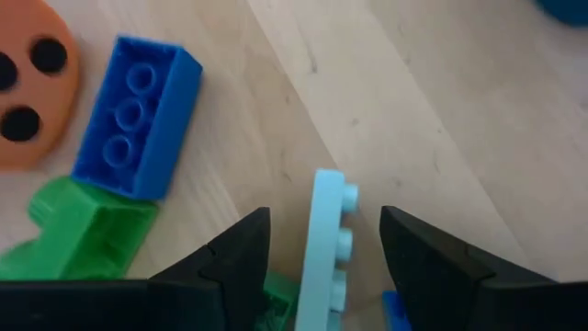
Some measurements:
What's the vertical misalignment between the gripper heading and the pale mint flat brick at pixel column 328, row 257, seen in the wrist cam, in m? Format: JSON Count down as positive. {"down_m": 0.002}
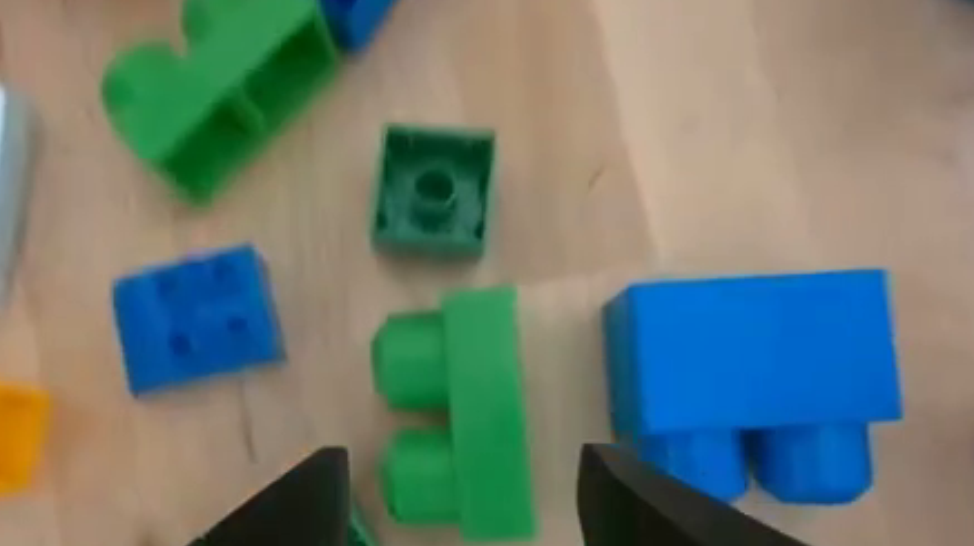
What's the vertical misalignment between the gripper heading and the small green square brick at pixel column 433, row 186, seen in the wrist cam, in m? Format: JSON Positive means down. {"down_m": -0.029}
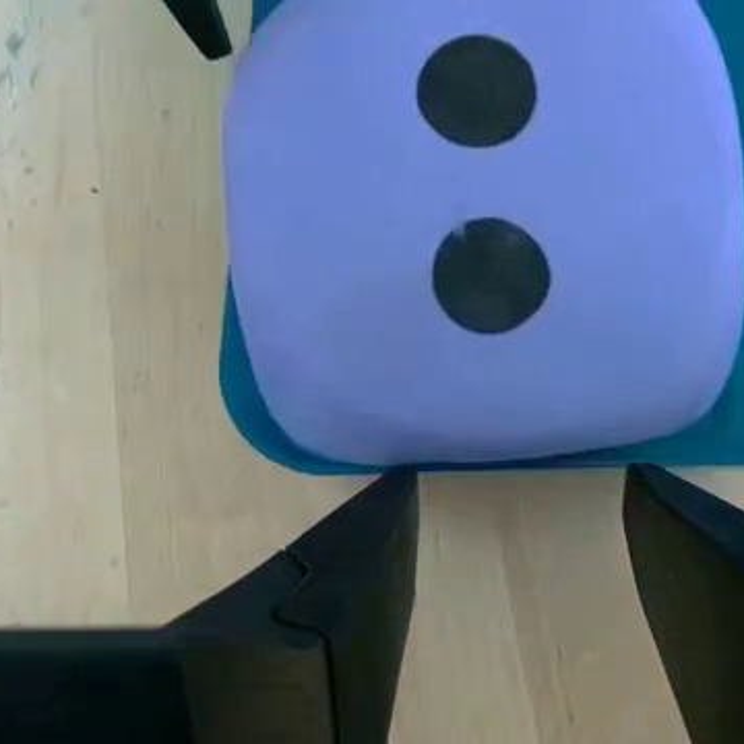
What's the vertical misalignment between the gripper heading and the rounded purple foam die at pixel column 490, row 230, seen in the wrist cam, in m? Format: JSON Use signs: + is down. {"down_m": -0.043}
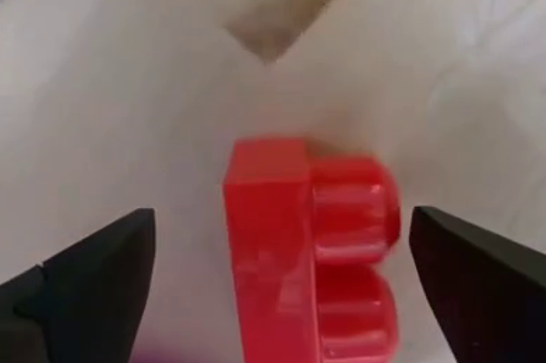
What's the vertical misalignment between the gripper heading and the small red plastic brick at pixel column 303, row 261, seen in the wrist cam, in m? Format: JSON Positive means down. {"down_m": 0.003}
